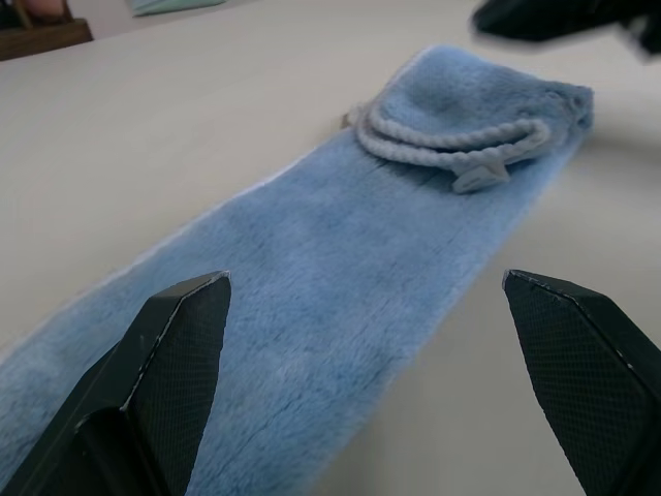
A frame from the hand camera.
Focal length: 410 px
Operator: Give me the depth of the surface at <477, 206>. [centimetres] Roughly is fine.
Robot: 19 cm
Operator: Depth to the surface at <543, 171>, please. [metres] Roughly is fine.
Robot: 0.21 m
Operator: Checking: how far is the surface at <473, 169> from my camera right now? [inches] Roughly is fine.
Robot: 8 in
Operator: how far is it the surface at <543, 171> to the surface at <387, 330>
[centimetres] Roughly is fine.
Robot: 14 cm
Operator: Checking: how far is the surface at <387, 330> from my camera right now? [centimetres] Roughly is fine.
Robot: 14 cm
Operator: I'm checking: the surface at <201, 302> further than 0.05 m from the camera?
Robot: yes
